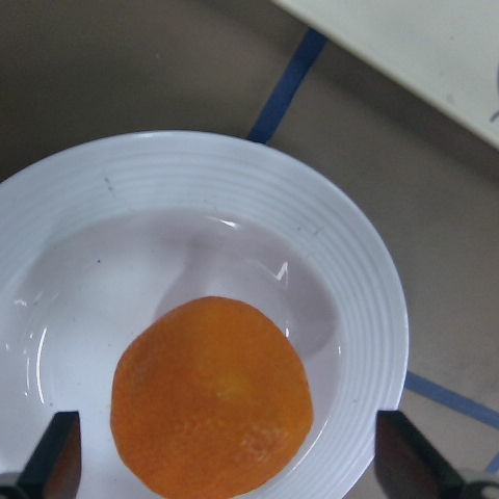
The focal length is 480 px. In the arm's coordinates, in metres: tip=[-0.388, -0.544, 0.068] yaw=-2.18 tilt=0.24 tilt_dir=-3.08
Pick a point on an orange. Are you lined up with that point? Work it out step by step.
Orange: at (211, 404)
Going straight down, the gripper lands at: (220, 416)
Error right in the image ≈ -0.002 m
Error up in the image ≈ 0.003 m
Image right, in the arm's axes = (cos(yaw), sin(yaw)) = (cos(-2.18), sin(-2.18)) = (-0.572, -0.820)
Image up, in the arm's axes = (-sin(yaw), cos(yaw)) = (0.820, -0.572)
Move = error right × image right + error up × image up = -0.002 × (-0.572, -0.820) + 0.003 × (0.820, -0.572) = (0.004, 0.000) m
Target = tip + move = (-0.388, -0.544) + (0.004, 0.000) = (-0.384, -0.544) m
Length of the move = √(0.004² + 0.000²) = 0.004 m
Lined up (within 0.02 m)? 0.004 < 0.02, so yes
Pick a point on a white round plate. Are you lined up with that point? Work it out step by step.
White round plate: at (124, 228)
Going straight down, the gripper lands at: (220, 416)
Error right in the image ≈ -0.028 m
Error up in the image ≈ 0.055 m
Image right, in the arm's axes = (cos(yaw), sin(yaw)) = (cos(-2.18), sin(-2.18)) = (-0.572, -0.820)
Image up, in the arm's axes = (-sin(yaw), cos(yaw)) = (0.820, -0.572)
Move = error right × image right + error up × image up = -0.028 × (-0.572, -0.820) + 0.055 × (0.820, -0.572) = (0.061, -0.008) m
Target = tip + move = (-0.388, -0.544) + (0.061, -0.008) = (-0.327, -0.552) m
Length of the move = √(0.061² + (-0.008)²) = 0.062 m
Lined up (within 0.02 m)? 0.062 ≥ 0.02, so no
